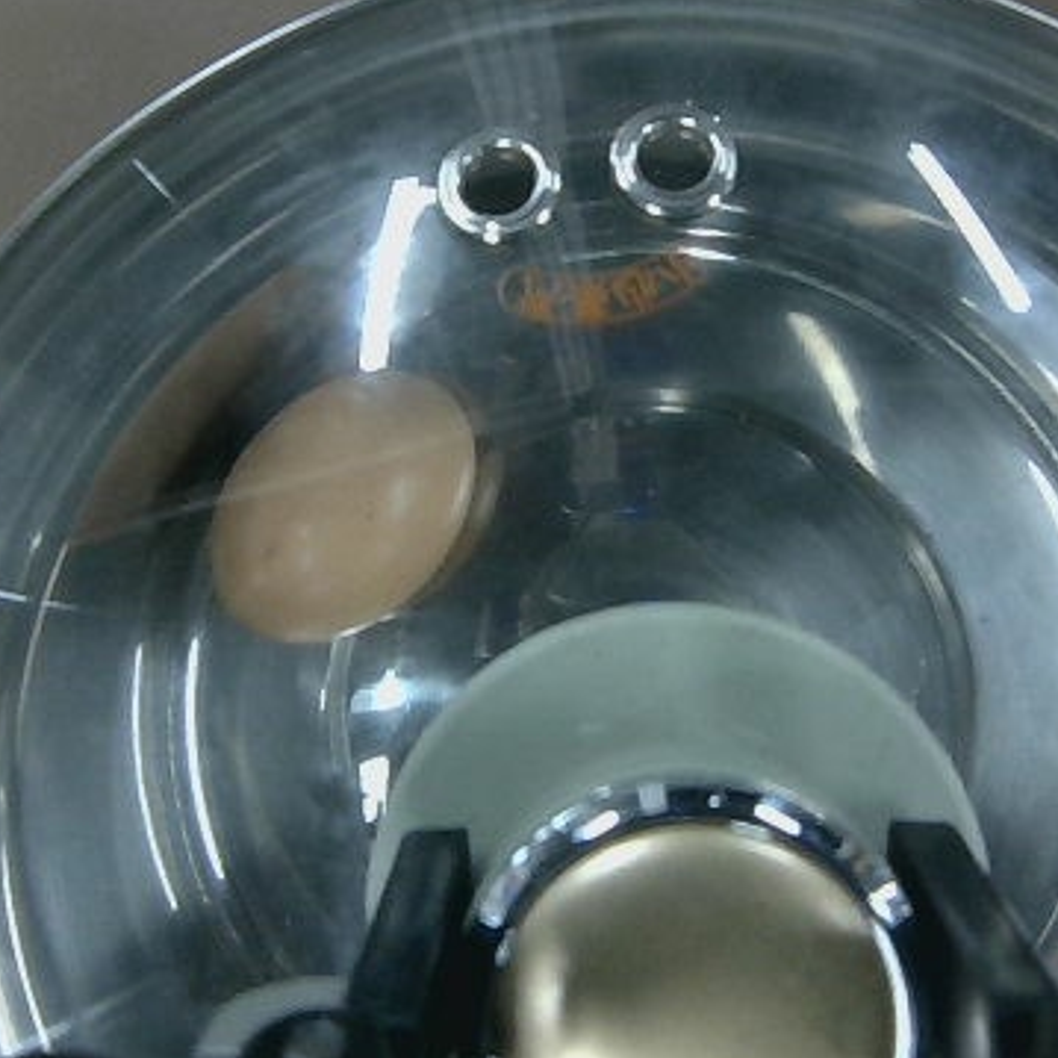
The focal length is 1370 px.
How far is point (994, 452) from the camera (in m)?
0.234
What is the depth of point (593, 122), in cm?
21.0
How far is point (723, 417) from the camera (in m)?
0.251
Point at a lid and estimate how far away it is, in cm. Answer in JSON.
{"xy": [956, 467], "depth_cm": 24.0}
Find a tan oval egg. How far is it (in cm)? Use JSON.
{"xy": [346, 496], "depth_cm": 24.7}
